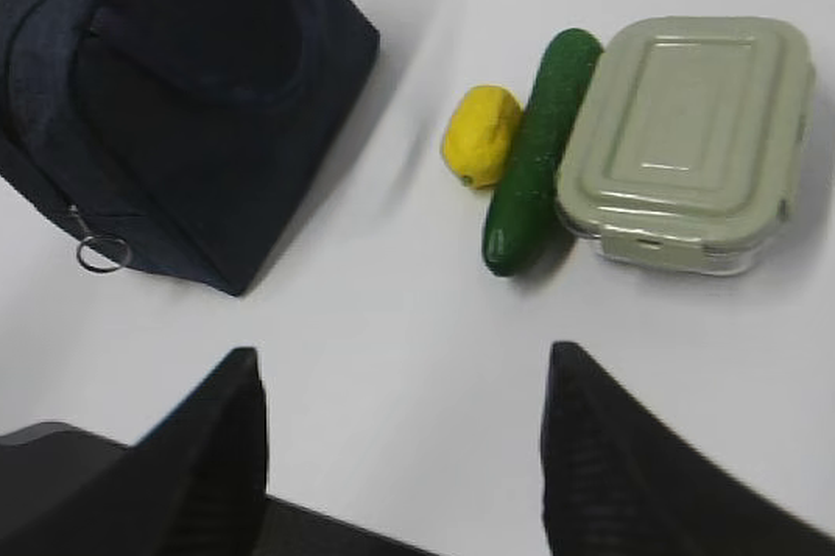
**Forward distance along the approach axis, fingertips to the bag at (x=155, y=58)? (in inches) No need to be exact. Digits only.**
12

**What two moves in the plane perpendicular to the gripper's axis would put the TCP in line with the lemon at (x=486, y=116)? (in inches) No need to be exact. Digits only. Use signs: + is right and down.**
[+2, +2]

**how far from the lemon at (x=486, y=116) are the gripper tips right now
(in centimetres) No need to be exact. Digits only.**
34

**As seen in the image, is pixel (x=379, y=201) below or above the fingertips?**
above

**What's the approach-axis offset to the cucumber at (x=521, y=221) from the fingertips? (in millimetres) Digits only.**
261

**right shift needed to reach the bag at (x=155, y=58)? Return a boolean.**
false

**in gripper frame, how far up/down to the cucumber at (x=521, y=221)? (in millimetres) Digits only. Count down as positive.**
+83

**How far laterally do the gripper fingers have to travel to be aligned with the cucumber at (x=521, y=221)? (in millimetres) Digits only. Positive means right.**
+68

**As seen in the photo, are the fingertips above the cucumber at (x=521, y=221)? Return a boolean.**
false

